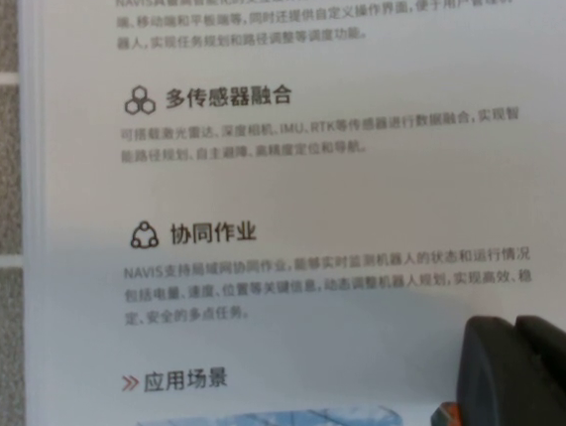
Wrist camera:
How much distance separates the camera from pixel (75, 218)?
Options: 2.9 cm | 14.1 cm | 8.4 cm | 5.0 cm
14.1 cm
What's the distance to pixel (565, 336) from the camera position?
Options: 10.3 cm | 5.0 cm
10.3 cm
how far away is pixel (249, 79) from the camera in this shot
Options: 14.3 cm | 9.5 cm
14.3 cm
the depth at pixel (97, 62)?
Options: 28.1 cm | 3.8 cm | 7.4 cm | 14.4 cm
14.4 cm
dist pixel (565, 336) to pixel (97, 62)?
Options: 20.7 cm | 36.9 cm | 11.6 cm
11.6 cm
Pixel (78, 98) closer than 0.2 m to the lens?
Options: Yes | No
Yes
